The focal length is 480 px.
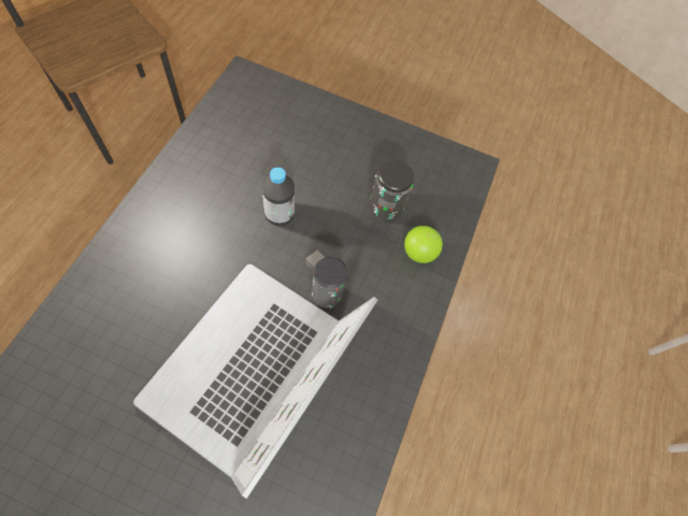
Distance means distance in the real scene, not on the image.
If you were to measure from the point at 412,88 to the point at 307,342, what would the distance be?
1945mm

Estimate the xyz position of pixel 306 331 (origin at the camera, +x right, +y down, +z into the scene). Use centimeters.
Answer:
(-7.6, 15.1, 98.3)

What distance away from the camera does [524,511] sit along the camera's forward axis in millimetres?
1699

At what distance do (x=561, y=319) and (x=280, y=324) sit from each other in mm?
1495

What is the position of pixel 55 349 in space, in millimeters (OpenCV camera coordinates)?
(-561, 179, 932)

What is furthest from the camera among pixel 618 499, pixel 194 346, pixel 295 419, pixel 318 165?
pixel 618 499

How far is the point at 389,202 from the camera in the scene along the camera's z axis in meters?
1.053

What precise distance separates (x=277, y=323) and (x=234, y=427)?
214 mm

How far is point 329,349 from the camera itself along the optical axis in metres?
0.842

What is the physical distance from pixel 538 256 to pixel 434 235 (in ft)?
4.307

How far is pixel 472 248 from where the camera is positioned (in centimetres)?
214.7

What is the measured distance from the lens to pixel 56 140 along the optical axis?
2191mm

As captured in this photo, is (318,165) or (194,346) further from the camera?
(318,165)

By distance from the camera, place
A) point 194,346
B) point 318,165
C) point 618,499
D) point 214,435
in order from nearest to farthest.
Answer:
point 214,435, point 194,346, point 318,165, point 618,499

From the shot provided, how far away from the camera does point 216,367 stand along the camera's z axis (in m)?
0.935

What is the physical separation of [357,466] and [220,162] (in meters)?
0.744

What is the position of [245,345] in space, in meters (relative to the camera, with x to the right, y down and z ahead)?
(-0.196, 0.175, 0.958)

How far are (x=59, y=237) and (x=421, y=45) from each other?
207.8cm

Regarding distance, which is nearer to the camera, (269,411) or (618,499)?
(269,411)

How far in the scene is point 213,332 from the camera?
964 mm

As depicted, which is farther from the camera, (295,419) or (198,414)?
(198,414)

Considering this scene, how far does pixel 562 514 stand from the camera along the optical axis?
5.598 ft

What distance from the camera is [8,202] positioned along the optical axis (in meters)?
2.033
